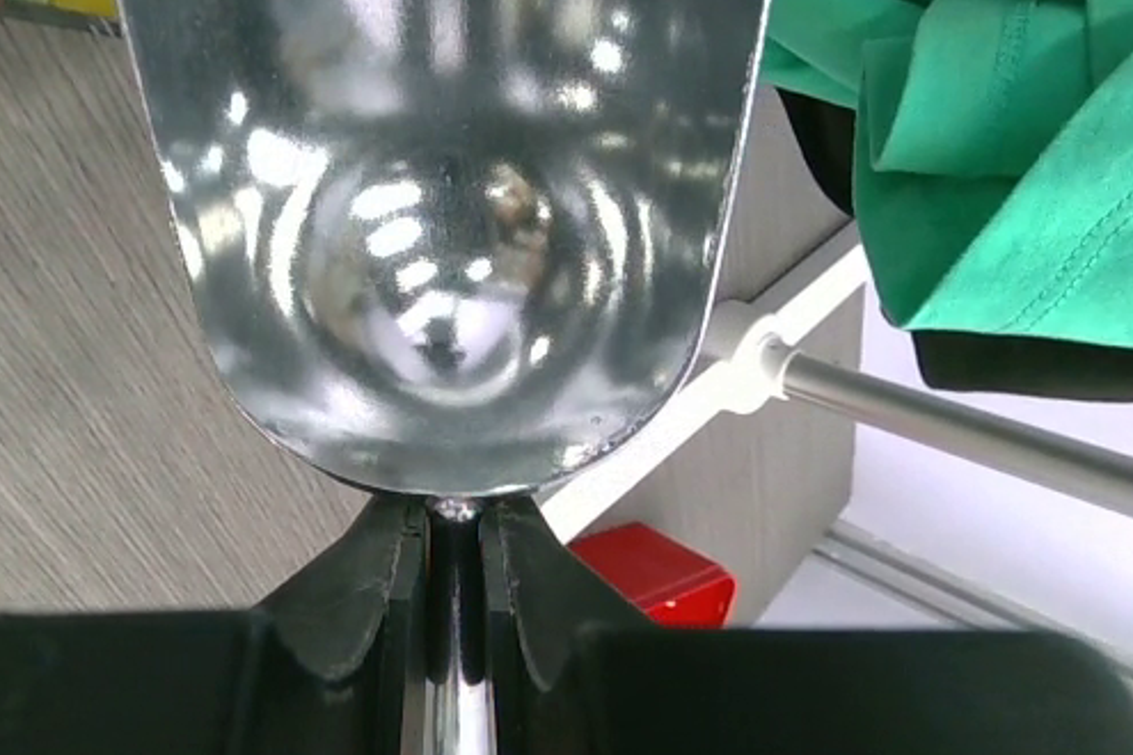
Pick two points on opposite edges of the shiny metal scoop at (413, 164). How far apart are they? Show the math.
Real span ≈ 5.7 cm
Edge pixels: (161, 164), (735, 164)
Span in pixels = 735 - 161 = 574 px
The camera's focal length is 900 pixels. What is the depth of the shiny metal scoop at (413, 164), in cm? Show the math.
Distance from the camera = focal length × real span / span in pixels = 900 × 5.7 / 574 = 8.9 cm
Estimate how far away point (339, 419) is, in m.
0.104
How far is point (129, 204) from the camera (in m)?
0.234
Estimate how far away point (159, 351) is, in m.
0.254
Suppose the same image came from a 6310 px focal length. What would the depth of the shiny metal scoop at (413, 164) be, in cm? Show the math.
Distance from the camera = focal length × real span / span in pixels = 6310 × 5.7 / 574 = 62.7 cm
